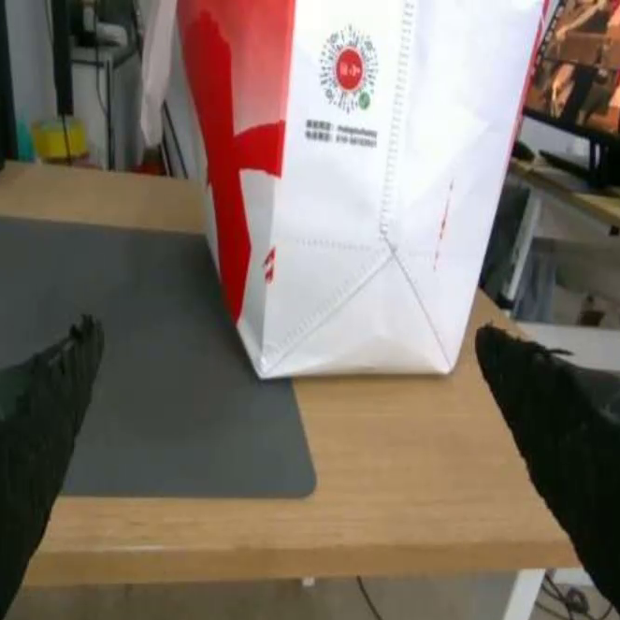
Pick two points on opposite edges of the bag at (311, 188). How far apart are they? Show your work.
Physical span ~ 26.4 cm
Endpoints: (207, 188), (500, 188)
Apparent span = 500 - 207 = 293 px
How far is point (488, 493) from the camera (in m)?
0.36
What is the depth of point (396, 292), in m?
0.41
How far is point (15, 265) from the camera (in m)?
0.51
